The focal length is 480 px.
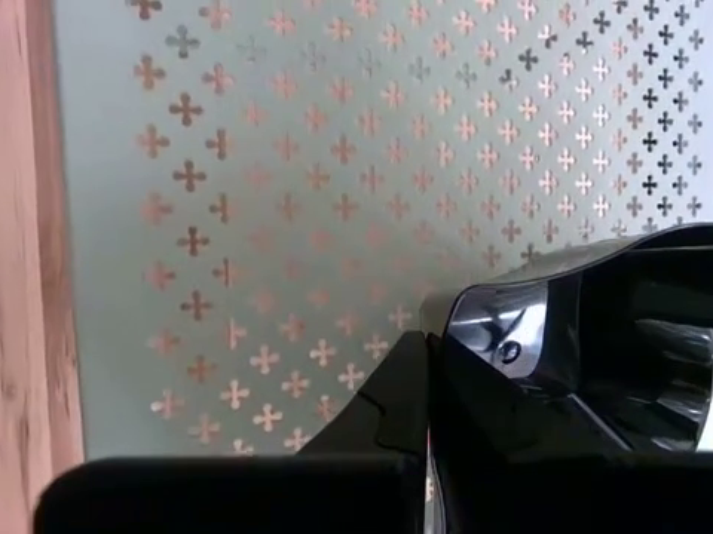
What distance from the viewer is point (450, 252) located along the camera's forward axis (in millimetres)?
161

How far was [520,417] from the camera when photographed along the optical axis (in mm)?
64

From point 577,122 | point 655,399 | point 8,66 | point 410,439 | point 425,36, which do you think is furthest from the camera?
point 8,66

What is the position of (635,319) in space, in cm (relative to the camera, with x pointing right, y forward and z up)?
(8.0, 13.2, -1.5)

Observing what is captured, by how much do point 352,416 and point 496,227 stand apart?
11.8cm

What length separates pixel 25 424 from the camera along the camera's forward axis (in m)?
0.238

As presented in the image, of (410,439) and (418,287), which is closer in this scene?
(410,439)

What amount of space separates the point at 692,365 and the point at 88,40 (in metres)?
0.173

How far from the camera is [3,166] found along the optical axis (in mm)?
230

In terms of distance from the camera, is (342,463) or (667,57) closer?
(342,463)

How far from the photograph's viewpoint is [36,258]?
0.236m

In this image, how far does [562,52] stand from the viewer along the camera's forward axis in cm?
17.3

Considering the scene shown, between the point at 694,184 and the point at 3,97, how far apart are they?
12.33 inches

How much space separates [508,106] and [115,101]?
0.123 m

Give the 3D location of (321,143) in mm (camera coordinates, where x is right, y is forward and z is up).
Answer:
(-10, 141, 36)

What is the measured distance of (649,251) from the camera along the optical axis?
0.129 metres

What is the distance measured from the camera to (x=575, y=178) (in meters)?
0.179
